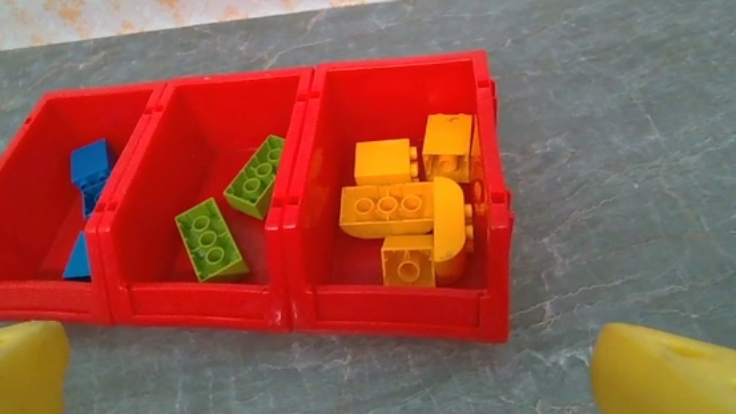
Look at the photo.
If the gripper fingers can only open to 5.2 cm, is the orange bin @ (399,297) too wide to fit between them? Return a boolean. Answer: True
Could you work out how the orange bin @ (399,297) must move to reach the tray @ (232,304), in terms of the camera's left/right, up/down and forward/back? Measure in cm. No need to be exact. Use signs: + is left and down and forward. Answer: 10, 1, 3
